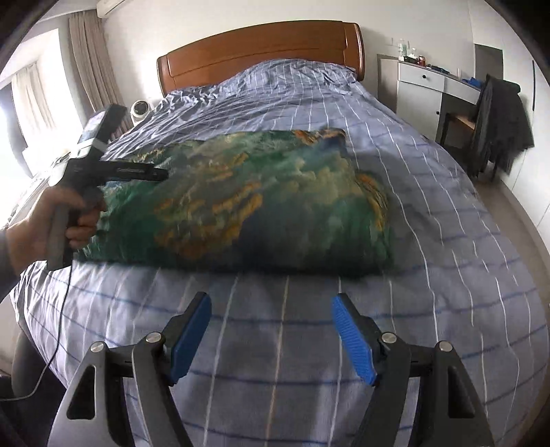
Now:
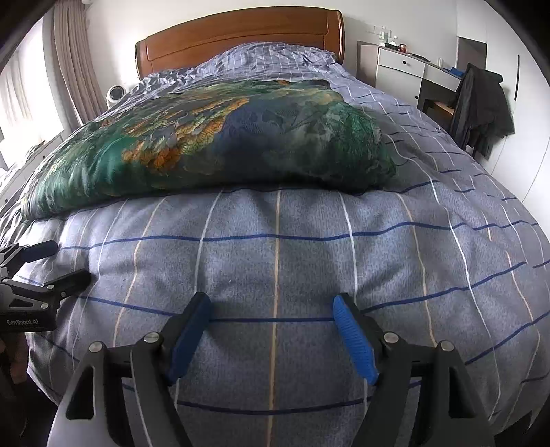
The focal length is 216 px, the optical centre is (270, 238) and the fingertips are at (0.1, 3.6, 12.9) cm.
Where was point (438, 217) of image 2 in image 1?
[422, 304]
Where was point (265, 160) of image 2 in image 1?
[277, 259]
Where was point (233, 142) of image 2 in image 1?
[249, 247]
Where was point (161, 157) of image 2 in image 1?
[190, 249]
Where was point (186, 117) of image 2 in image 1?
[207, 215]
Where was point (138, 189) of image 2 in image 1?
[170, 264]
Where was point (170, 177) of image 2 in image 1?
[198, 263]
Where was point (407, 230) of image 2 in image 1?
[387, 321]
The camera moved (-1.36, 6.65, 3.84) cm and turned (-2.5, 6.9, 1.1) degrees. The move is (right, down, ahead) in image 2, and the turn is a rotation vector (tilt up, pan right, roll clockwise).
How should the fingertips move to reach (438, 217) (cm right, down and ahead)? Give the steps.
Same point in image 1: (422, 304)
Lens distortion: too large to triangulate
Depth ≈ 13.0 cm
Right of the camera ≈ 13.2 cm
Down from the camera ≈ -1.6 cm
Offset = (right, down, depth) − fingertips = (13.2, -1.6, 13.0) − (0.1, 3.6, 12.9) = (13.1, -5.2, 0.1) cm
Between the fingers? no
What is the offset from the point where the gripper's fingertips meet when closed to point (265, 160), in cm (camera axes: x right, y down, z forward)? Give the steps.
Same point in image 1: (277, 259)
Lens distortion: small
Without the rotation = (277, 259) rotated by (2.5, -6.9, -1.1) degrees = (251, 250)
Parallax in y = 250 − 160 = 90 px
Pixels from centre = 250 − 238 = 12 px
Depth = (focal length × move down − pixels from centre × move ahead) / parallax = (216 × 6.65 − 12 × 3.84) / 90 = (1436.4 − 46.08) / 90 = 1390.32 / 90 = 15.4 cm
Right of the camera ≈ -0.3 cm
Down from the camera ≈ -5.9 cm
Offset = (right, down, depth) − fingertips = (-0.3, -5.9, 15.4) − (0.1, 3.6, 12.9) = (-0.4, -9.5, 2.5) cm
Between the fingers? no
